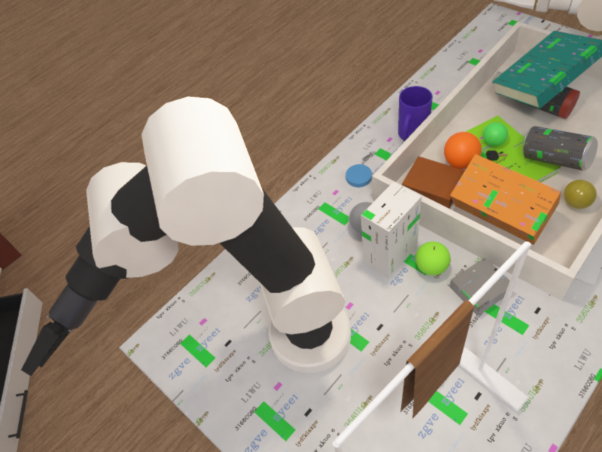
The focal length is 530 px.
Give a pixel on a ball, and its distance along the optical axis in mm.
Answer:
(495, 134), 1101 mm

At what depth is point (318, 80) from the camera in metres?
2.56

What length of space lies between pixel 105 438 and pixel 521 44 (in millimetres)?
1624

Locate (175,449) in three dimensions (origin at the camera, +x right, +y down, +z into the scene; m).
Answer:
(-0.376, 0.670, 1.605)

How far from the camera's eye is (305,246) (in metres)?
0.74

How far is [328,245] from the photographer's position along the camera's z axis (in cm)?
106.1

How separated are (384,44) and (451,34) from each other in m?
0.33

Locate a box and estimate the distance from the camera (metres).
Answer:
(390, 229), 0.882 metres

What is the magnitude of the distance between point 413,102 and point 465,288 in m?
0.46

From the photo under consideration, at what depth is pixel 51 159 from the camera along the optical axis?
2453 millimetres

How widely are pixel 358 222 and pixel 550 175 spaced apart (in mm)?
417

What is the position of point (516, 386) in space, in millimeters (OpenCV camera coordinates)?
(344, 257, 854)

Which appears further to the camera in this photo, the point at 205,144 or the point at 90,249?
the point at 90,249

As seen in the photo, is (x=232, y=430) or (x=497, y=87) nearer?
(x=232, y=430)

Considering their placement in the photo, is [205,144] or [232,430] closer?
[205,144]

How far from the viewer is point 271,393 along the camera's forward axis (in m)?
0.90

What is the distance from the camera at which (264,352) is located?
942mm

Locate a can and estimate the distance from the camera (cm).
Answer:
[560,148], 102.1 cm

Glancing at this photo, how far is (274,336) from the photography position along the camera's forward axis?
0.92m

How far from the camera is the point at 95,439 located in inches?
65.07
